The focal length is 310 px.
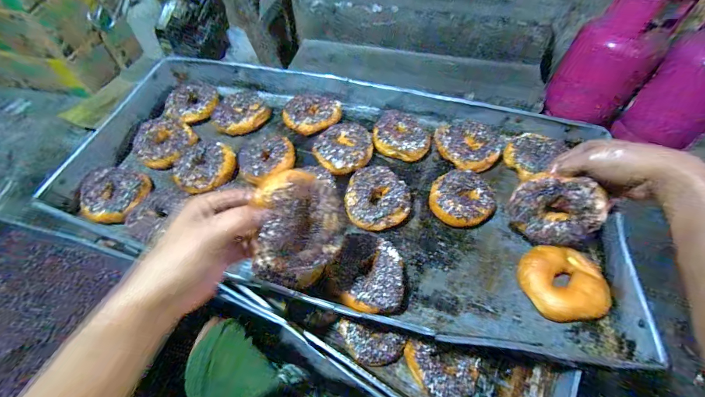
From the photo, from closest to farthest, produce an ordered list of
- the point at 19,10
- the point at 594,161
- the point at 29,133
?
the point at 594,161 → the point at 19,10 → the point at 29,133

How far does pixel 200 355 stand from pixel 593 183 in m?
0.668

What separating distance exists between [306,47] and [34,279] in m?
1.268

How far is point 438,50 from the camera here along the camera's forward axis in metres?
1.423

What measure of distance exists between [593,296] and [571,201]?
0.117 m

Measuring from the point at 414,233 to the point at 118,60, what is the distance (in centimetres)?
198.5

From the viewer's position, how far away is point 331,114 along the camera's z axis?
0.549 metres

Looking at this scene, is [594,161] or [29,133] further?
[29,133]

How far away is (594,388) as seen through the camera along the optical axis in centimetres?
34.6

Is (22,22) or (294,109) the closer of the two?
(294,109)

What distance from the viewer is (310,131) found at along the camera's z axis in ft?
1.802

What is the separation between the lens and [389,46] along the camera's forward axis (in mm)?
1440

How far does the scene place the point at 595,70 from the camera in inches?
47.92

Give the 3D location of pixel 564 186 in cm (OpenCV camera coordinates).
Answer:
(26.2, -1.5, 38.4)

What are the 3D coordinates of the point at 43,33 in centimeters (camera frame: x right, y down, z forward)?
(-137.8, -73.3, 138.3)

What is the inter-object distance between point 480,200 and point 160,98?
2.045 feet

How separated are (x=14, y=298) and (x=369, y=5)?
1.457m

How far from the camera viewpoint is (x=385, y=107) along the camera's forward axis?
1.962 ft

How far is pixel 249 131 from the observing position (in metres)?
0.569

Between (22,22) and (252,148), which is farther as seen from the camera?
(22,22)

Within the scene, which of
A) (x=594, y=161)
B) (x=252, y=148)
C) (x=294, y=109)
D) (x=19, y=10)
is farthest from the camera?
(x=19, y=10)

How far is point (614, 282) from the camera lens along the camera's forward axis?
384 mm

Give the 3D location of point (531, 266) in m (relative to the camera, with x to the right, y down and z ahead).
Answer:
(0.236, 0.089, 0.407)
